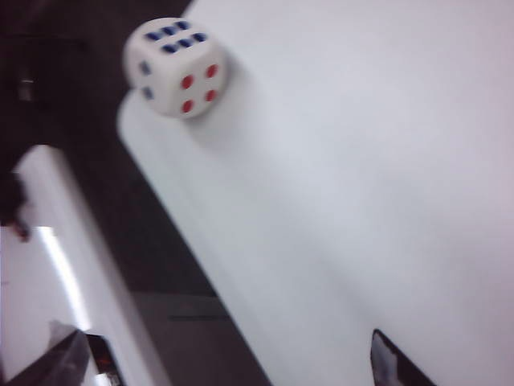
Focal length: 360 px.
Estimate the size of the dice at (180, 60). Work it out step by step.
Physical size: about 10.1 cm
Edges: (144, 97), (207, 34)
Size in pixels = sqrt((207 - 144)^2 + (97 - 34)^2) = 89 px
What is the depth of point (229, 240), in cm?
41.2
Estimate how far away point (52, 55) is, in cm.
204.8
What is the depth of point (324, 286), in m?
0.347
